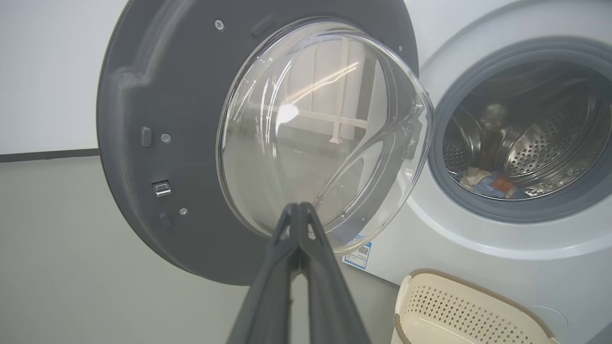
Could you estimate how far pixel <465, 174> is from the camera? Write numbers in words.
Sixty-one centimetres.
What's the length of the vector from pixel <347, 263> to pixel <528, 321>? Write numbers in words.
Forty centimetres.
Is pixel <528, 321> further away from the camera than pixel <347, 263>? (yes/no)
No.
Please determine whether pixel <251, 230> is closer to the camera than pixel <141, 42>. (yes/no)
No.
